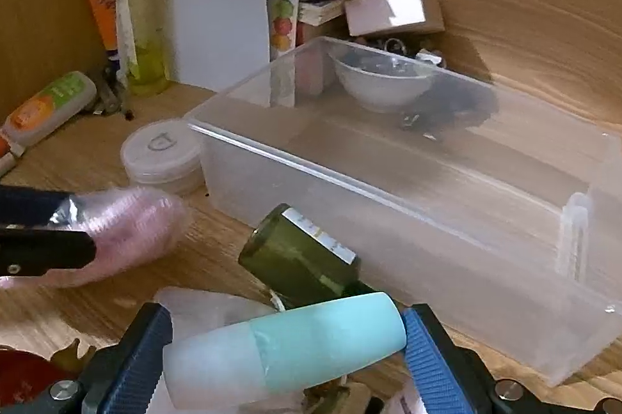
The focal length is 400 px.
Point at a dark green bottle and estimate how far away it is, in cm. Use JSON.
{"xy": [297, 260], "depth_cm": 18.8}
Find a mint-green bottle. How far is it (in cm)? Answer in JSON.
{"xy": [322, 344], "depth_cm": 10.4}
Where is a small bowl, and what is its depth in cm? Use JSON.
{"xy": [383, 87], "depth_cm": 30.8}
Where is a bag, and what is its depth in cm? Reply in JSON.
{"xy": [137, 222], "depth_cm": 18.1}
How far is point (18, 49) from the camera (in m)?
0.321
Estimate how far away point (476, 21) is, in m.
0.313
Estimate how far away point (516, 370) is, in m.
0.178
